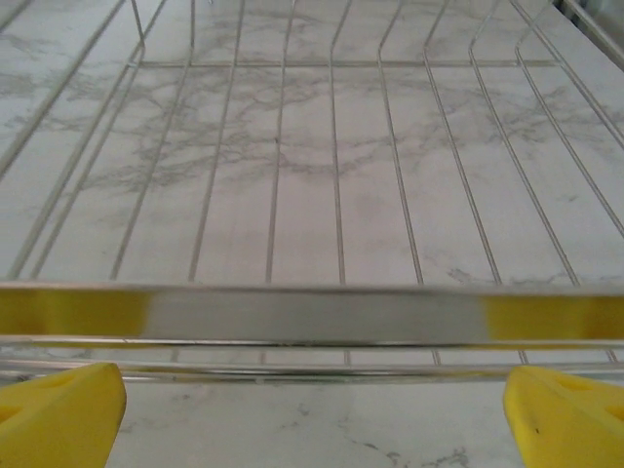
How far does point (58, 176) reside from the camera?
220 millimetres

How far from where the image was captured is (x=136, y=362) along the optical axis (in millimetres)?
153

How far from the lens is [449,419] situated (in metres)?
0.141

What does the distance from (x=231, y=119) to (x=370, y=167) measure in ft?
0.321

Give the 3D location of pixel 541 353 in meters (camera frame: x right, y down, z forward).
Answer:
(0.093, 0.047, 0.154)

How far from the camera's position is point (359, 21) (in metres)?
0.335

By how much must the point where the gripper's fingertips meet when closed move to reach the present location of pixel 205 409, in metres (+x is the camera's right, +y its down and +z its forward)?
(-0.041, 0.028, 0.050)

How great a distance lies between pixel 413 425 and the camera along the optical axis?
0.140m

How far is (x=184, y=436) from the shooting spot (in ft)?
0.450

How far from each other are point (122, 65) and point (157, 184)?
0.465 ft

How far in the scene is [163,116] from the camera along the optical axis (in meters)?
0.254

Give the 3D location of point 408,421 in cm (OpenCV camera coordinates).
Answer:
(3.5, 6.8, 14.0)

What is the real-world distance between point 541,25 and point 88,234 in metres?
0.389

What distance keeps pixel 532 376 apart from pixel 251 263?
0.127m

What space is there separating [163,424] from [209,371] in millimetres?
24

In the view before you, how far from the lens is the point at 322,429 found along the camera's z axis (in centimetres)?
13.9

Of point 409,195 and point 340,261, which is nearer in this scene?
point 340,261

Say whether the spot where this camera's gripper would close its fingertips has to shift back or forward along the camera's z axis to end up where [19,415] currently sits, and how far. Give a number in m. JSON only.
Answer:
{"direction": "back", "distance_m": 0.026}

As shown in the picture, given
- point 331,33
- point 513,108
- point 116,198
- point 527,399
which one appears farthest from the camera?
point 331,33

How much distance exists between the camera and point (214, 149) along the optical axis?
23.3 centimetres

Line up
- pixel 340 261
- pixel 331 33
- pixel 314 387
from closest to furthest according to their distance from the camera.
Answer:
pixel 314 387, pixel 340 261, pixel 331 33

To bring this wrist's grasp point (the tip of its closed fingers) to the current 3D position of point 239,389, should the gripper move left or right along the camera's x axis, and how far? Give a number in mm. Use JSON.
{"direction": "left", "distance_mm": 29}

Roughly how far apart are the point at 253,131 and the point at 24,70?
195 mm

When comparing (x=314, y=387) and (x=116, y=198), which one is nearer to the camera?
(x=314, y=387)

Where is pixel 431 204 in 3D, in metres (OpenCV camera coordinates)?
(0.064, -0.018, 0.206)

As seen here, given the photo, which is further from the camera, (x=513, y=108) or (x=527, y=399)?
(x=513, y=108)

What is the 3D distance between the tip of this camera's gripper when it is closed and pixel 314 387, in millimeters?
59
